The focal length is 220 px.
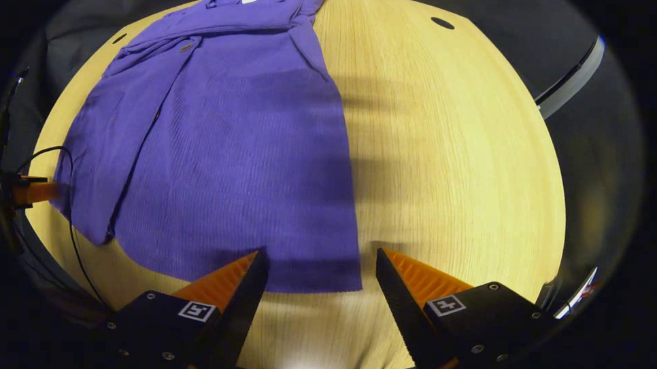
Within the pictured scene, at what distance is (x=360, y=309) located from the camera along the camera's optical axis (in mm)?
142

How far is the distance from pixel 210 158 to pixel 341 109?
12.1 cm

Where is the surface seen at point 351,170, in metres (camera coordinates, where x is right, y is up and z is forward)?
(0.019, 0.012, 0.171)

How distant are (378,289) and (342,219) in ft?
0.233

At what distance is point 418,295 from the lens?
0.293 ft

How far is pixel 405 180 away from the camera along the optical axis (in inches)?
6.79

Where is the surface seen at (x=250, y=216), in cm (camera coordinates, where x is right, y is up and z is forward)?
(-5.5, -2.7, 14.8)

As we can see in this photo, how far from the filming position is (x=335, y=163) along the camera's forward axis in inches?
6.53

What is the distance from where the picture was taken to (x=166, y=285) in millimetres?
128

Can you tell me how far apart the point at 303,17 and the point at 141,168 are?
0.289 m

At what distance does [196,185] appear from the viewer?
0.146m

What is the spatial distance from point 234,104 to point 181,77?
91 mm

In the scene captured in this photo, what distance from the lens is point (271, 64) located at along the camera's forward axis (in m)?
0.185

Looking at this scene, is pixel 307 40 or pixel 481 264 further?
pixel 307 40

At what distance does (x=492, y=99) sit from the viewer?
0.221 meters

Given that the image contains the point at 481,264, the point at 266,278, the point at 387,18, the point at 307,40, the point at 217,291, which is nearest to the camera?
the point at 217,291

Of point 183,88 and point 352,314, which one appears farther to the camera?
point 183,88

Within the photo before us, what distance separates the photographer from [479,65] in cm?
24.6

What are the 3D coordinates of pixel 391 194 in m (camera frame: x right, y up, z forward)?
(0.050, -0.009, 0.168)

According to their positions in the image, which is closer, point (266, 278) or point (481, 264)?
point (266, 278)

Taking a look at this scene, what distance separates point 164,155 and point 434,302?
0.718 feet

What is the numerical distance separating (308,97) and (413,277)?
178mm

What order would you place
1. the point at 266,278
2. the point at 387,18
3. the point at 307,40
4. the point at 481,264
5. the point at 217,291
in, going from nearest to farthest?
the point at 217,291
the point at 266,278
the point at 481,264
the point at 307,40
the point at 387,18
